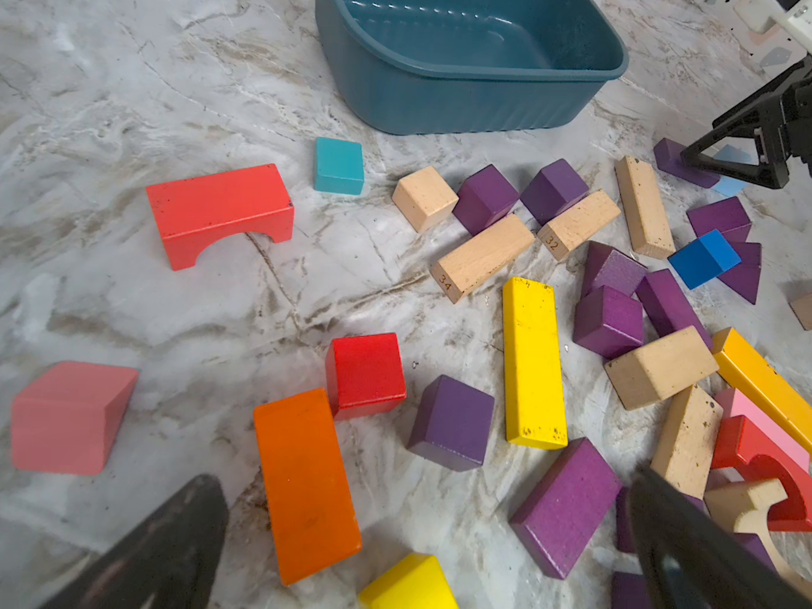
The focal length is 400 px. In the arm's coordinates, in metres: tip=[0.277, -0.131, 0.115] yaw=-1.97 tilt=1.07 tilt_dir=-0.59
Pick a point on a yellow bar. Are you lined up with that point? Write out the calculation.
Yellow bar: pixel (533, 359)
Going straight down, the gripper lands at: (353, 510)
Gap right in the picture ≈ 0.089 m
Gap up in the picture ≈ 0.066 m
Picture right, in the arm's axes = (cos(yaw), sin(yaw)) = (cos(-1.97), sin(-1.97)) = (-0.389, -0.921)
Picture up, in the arm's axes = (-sin(yaw), cos(yaw)) = (0.921, -0.389)
Move = gap right * picture right + gap up * picture up = 0.089 * (-0.389, -0.921) + 0.066 * (0.921, -0.389) = (0.026, -0.108) m
Target = tip + move = (0.277, -0.131) + (0.026, -0.108) = (0.303, -0.239) m
Distance to move = sqrt(0.026^2 + (-0.108)^2) = 0.111 m
Lined up (within 0.02 m)? 0.111 >= 0.02, so no
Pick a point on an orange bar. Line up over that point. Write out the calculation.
Orange bar: pixel (304, 481)
Going straight down, the gripper lands at: (353, 510)
Gap right in the picture ≈ -0.025 m
Gap up in the picture ≈ 0.007 m
Picture right, in the arm's axes = (cos(yaw), sin(yaw)) = (cos(-1.97), sin(-1.97)) = (-0.389, -0.921)
Picture up, in the arm's axes = (-sin(yaw), cos(yaw)) = (0.921, -0.389)
Move = gap right * picture right + gap up * picture up = -0.025 * (-0.389, -0.921) + 0.007 * (0.921, -0.389) = (0.016, 0.020) m
Target = tip + move = (0.277, -0.131) + (0.016, 0.020) = (0.293, -0.111) m
Distance to move = sqrt(0.016^2 + 0.020^2) = 0.026 m
Lined up before the move (within 0.02 m)? 0.026 >= 0.02, so no
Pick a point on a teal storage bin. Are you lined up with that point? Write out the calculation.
Teal storage bin: pixel (450, 101)
Going straight down, the gripper lands at: (353, 510)
Gap right in the picture ≈ 0.035 m
Gap up in the picture ≈ 0.213 m
Picture right, in the arm's axes = (cos(yaw), sin(yaw)) = (cos(-1.97), sin(-1.97)) = (-0.389, -0.921)
Picture up, in the arm's axes = (-sin(yaw), cos(yaw)) = (0.921, -0.389)
Move = gap right * picture right + gap up * picture up = 0.035 * (-0.389, -0.921) + 0.213 * (0.921, -0.389) = (0.183, -0.115) m
Target = tip + move = (0.277, -0.131) + (0.183, -0.115) = (0.460, -0.246) m
Distance to move = sqrt(0.183^2 + (-0.115)^2) = 0.216 m
Lined up (within 0.02 m)? 0.216 >= 0.02, so no
